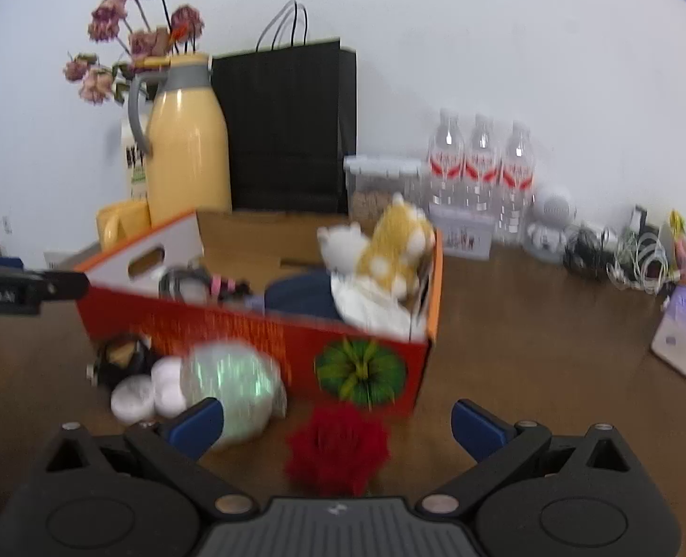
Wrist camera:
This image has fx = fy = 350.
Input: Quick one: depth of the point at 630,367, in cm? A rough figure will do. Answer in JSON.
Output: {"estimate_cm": 27}
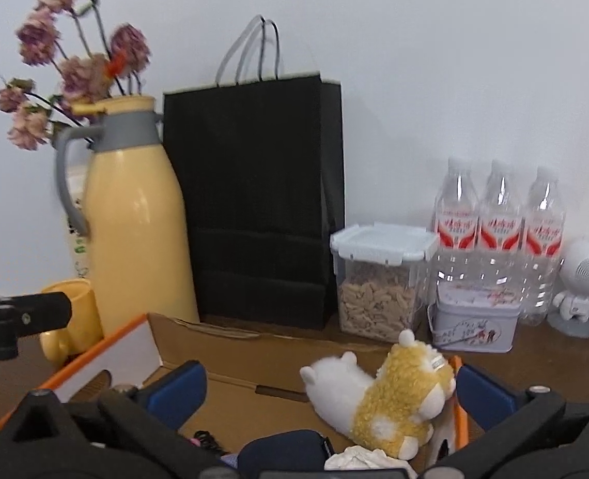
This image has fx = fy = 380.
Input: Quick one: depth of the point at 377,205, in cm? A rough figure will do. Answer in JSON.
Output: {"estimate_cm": 57}
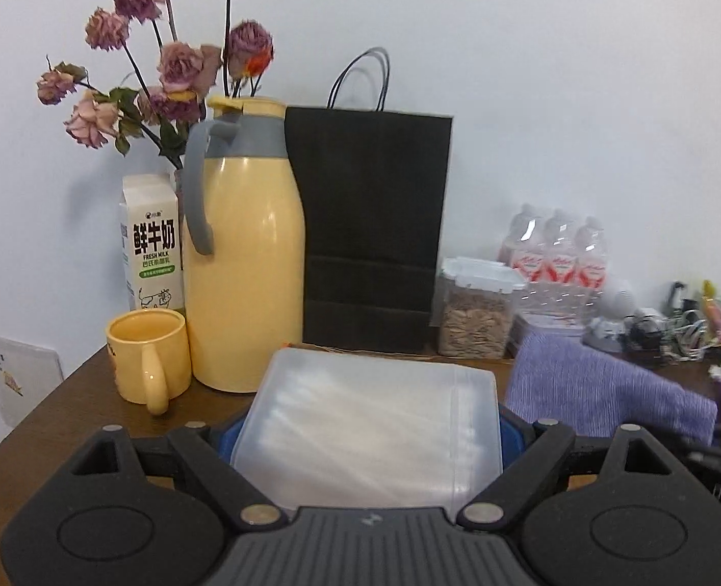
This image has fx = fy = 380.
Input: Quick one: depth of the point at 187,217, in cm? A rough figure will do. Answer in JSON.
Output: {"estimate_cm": 32}
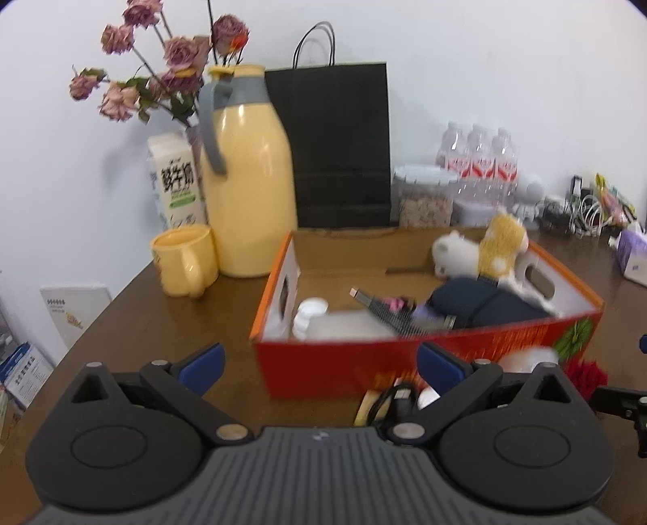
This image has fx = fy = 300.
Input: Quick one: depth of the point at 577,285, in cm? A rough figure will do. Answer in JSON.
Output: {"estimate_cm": 24}
